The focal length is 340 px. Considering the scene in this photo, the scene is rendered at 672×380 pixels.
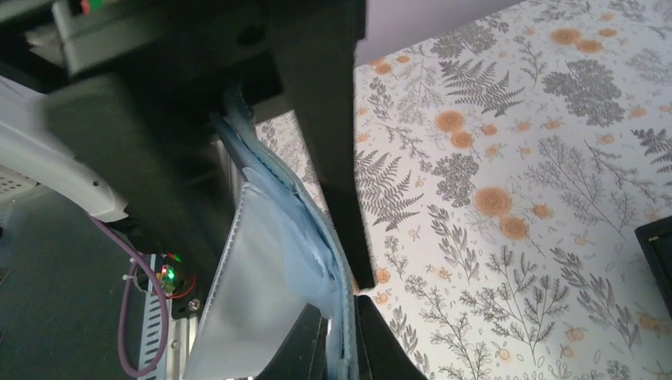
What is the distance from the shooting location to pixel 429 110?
0.523 m

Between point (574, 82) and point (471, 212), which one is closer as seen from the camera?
point (471, 212)

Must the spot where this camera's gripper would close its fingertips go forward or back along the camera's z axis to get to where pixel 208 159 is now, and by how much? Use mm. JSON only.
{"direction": "forward", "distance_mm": 22}

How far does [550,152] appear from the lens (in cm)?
42.9

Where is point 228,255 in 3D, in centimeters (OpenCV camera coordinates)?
(-3.2, 1.8, 9.9)

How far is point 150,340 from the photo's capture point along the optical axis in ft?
1.435

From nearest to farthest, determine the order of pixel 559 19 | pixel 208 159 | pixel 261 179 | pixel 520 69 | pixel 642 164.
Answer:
pixel 261 179, pixel 208 159, pixel 642 164, pixel 520 69, pixel 559 19

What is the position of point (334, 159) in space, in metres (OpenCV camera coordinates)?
(-0.001, -0.008, 0.086)

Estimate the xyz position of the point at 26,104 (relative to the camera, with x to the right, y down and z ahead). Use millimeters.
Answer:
(-265, -75, 287)

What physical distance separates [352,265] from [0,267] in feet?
2.578

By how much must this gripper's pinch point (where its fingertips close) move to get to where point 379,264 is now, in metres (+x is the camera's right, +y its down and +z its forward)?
(0.049, 0.052, 0.317)

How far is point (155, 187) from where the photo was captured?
83 mm

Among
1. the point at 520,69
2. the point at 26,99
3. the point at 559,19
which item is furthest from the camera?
the point at 559,19

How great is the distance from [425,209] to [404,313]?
0.133m

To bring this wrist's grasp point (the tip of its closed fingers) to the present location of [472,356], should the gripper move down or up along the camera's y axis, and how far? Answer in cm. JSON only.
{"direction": "down", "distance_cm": 12.8}

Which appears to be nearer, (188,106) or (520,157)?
(188,106)

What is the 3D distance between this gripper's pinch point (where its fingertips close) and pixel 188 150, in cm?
6.7

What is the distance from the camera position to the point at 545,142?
1.438 feet

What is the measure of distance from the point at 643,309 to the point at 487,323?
139mm

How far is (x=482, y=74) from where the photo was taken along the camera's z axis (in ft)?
1.747

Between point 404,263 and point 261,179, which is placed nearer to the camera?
point 261,179

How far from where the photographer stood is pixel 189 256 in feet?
0.292

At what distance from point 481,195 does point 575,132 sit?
0.152 meters

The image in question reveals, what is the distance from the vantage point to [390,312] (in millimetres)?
379

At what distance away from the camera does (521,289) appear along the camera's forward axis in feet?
1.163

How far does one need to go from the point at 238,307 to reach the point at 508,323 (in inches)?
12.87

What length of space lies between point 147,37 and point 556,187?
1.467 ft
